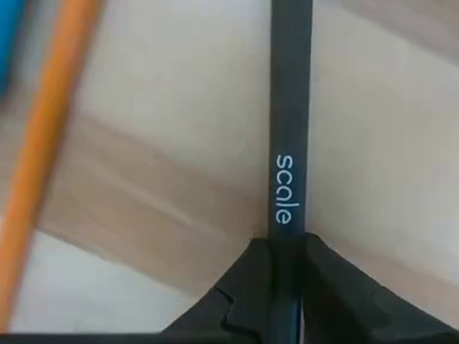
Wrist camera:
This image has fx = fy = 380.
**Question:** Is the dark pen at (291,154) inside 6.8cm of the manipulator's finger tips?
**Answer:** yes

